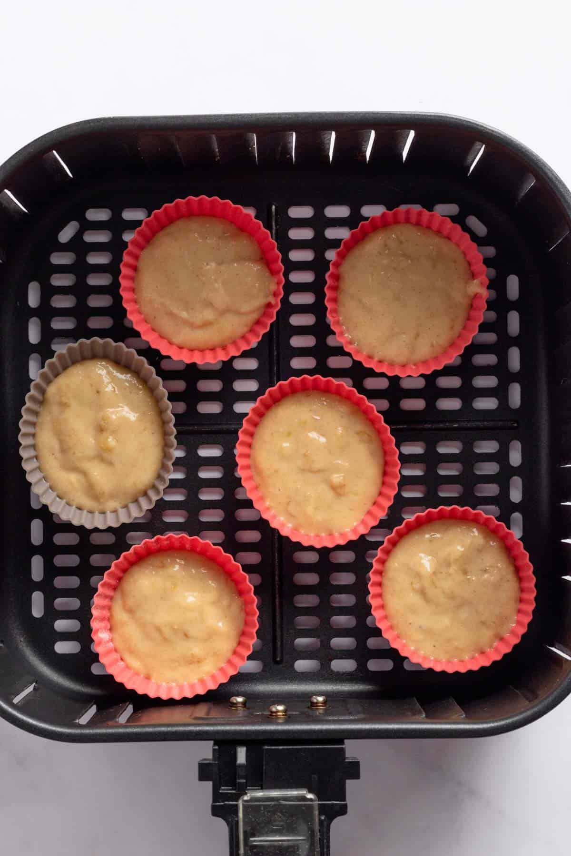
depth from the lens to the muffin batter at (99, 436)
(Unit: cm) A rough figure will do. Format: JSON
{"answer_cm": 49}

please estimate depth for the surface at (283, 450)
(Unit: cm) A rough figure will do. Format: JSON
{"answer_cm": 49}

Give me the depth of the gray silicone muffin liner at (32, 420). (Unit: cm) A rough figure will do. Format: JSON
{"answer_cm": 50}

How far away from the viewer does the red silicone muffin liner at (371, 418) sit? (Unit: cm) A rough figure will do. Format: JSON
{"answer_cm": 49}

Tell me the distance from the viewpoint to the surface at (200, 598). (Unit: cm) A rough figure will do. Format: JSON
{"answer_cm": 49}

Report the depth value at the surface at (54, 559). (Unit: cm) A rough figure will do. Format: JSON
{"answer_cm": 51}

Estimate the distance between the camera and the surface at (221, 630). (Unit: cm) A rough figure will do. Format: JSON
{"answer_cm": 49}

